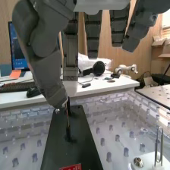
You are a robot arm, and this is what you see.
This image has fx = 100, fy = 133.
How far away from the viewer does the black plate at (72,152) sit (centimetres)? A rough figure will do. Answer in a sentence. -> In this image, the depth of the black plate at (72,152) is roughly 13 cm.
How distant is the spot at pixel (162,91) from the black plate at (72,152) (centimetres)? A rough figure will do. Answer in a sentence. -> The estimated distance from the spot at pixel (162,91) to the black plate at (72,152) is 32 cm.
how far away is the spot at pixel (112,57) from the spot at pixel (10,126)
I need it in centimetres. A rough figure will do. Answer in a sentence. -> Measured in 3D, the distance from the spot at pixel (10,126) to the spot at pixel (112,57) is 258 cm.
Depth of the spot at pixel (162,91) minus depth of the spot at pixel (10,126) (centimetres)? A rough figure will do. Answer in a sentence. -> Depth-wise, the spot at pixel (162,91) exceeds the spot at pixel (10,126) by 10 cm.
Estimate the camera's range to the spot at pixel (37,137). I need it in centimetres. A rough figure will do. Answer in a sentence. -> The z-distance from the camera to the spot at pixel (37,137) is 18 cm.
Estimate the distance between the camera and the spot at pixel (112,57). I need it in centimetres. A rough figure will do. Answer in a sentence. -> Measured from the camera, the spot at pixel (112,57) is 260 cm away.
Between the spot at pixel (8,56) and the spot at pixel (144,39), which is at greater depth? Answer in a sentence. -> Comparing the spot at pixel (144,39) and the spot at pixel (8,56), the more distant object is the spot at pixel (144,39).
